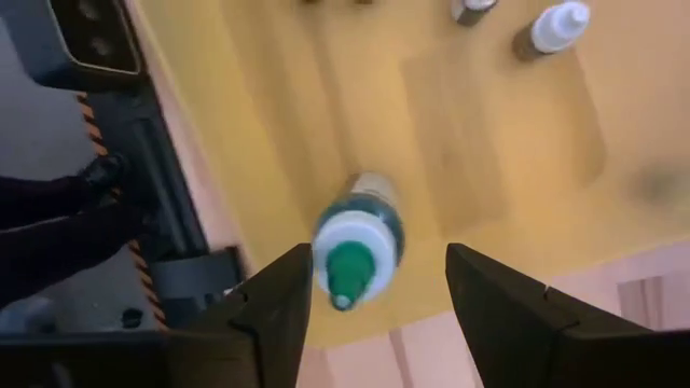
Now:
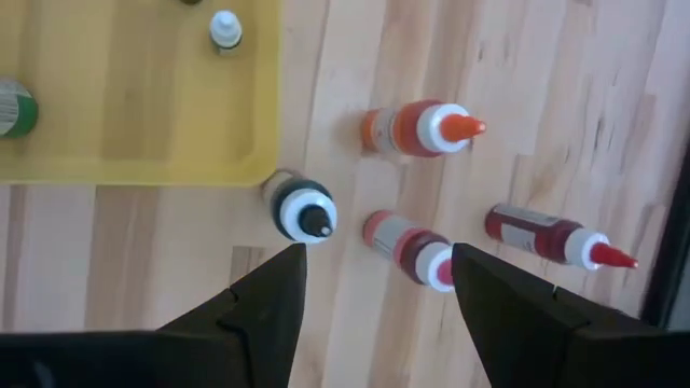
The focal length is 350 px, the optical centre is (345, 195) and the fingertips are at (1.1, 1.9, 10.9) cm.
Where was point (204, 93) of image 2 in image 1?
[523, 119]
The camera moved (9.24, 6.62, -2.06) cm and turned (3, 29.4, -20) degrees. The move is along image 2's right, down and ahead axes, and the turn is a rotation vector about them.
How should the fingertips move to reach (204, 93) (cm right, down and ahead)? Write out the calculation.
Match in image 1: (523, 119)
Lens distortion: small
Without the rotation = (523, 119) rotated by (-3, -29.4, 20) degrees = (343, 174)
Parallax in x = 343 - 204 = 139 px
Pixels from centre = 343 - 345 = -2 px
Depth = (focal length * move right - pixels from centre * move ahead) / parallax = (350 * 9.24 - (-2) * (-2.06)) / 139 = (3234 - 4.12) / 139 = 3229.88 / 139 = 23.2 cm
Right of the camera = (x - centre x) * depth / focal length = (204 - 345) * 23.2 / 350 = -9.3 cm
Down from the camera = (y - centre y) * depth / focal length = (93 - 195) * 23.2 / 350 = -6.8 cm
From the fingertips = (right, down, depth) - fingertips = (-9.3, -6.8, 23.2) - (1.1, 1.9, 10.9) = (-10.4, -8.7, 12.3) cm
Between the fingers? no
